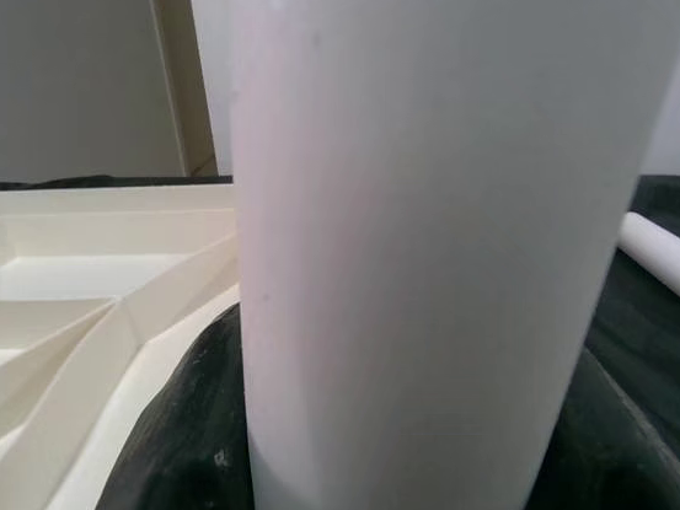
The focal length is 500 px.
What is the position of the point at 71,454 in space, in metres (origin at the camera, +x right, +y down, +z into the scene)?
(-0.112, 0.083, 0.202)

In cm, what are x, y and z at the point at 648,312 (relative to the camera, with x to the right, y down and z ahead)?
(18.5, 3.5, 30.5)

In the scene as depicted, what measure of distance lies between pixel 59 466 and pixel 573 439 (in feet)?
0.68

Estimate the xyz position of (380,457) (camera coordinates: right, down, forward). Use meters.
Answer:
(0.004, 0.022, 0.053)

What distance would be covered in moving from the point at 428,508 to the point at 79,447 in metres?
0.20

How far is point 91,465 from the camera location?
0.20 metres

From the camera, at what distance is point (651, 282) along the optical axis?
33.7cm

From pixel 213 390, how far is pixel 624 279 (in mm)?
346

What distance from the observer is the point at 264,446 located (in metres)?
0.06

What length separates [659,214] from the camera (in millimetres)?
404

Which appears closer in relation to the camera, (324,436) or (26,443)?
(324,436)

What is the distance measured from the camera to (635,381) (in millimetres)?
250

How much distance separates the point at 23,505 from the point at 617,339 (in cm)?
29.4

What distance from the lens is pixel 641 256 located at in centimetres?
35.2

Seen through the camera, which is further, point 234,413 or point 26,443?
point 26,443

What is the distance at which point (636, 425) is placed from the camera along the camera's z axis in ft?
0.19

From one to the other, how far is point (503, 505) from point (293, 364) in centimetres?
3.0

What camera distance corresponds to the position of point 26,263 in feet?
1.13

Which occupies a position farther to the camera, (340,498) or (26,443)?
(26,443)

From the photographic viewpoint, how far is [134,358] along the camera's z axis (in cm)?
25.3
